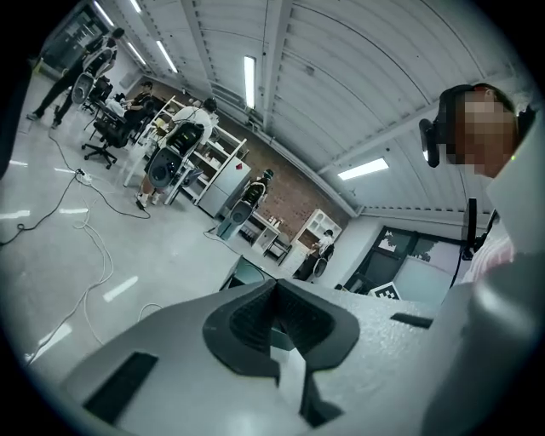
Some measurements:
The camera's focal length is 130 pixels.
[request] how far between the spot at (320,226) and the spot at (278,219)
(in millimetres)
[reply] 1251
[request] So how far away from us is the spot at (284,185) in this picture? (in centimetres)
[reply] 376.4
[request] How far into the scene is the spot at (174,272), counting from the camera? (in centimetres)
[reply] 95.7
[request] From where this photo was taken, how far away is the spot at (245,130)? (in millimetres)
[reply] 3520
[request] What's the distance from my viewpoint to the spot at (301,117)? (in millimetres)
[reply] 2330
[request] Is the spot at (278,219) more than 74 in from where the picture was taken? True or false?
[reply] True
